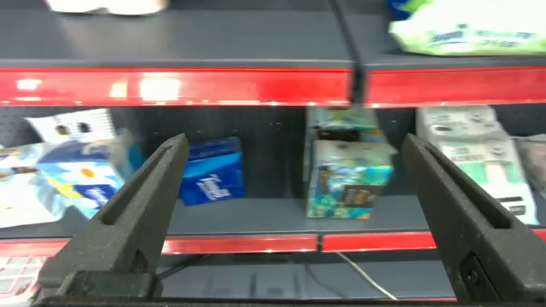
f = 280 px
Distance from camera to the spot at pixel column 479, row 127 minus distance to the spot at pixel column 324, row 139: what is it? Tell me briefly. 133 mm behind.
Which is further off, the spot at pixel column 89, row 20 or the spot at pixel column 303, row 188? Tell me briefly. The spot at pixel column 303, row 188 is further away.
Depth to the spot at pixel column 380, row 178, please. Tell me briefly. About 524 mm.
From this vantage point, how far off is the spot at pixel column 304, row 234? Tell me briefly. I'd say 633 mm.
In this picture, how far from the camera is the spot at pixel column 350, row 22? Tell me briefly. It's roughly 385 mm from the lens.
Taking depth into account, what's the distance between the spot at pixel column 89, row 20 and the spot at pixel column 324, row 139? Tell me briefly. I get 411 mm.
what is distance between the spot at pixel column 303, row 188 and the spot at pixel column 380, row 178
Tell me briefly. ~223 mm
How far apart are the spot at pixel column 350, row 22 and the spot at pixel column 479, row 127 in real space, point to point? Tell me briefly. Looks like 492 mm.
